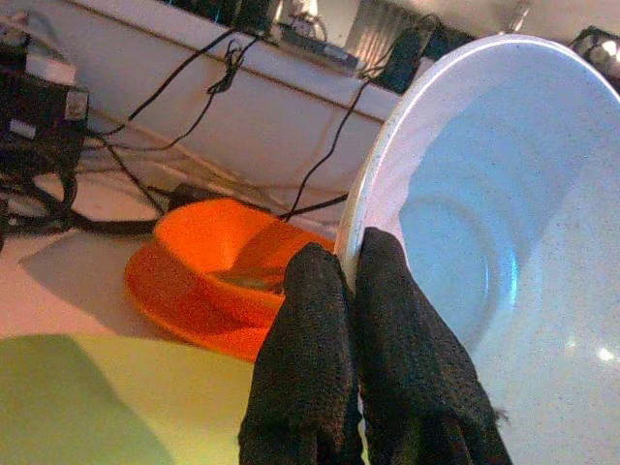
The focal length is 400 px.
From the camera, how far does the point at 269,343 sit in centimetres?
6.8

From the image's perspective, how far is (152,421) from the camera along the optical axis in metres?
0.218

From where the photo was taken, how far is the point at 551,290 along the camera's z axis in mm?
171

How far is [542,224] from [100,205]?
0.449 m

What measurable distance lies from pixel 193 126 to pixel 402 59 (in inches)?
12.30

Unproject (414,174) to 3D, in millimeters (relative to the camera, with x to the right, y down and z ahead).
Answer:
(38, -23, 143)

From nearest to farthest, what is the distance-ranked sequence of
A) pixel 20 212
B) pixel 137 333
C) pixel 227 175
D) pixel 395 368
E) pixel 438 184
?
pixel 395 368 → pixel 438 184 → pixel 137 333 → pixel 20 212 → pixel 227 175

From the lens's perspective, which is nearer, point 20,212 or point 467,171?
point 467,171

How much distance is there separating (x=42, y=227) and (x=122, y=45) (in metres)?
0.288

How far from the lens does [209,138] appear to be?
53.6 cm

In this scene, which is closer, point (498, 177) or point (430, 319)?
point (430, 319)

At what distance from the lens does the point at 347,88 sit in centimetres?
50.1

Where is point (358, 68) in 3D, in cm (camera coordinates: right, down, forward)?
(5.7, -20.4, 46.5)

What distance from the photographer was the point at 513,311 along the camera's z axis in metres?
0.172

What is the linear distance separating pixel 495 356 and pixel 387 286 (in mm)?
123

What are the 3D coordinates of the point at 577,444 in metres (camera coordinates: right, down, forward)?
(0.104, 0.081, 0.151)

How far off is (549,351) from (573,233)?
0.170 feet

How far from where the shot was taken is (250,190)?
0.548 m

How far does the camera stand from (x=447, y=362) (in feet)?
0.200

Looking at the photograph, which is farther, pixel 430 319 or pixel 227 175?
pixel 227 175

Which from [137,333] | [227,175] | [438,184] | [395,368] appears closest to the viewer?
[395,368]

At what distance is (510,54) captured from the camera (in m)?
0.109

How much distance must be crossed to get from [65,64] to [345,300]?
1.817ft
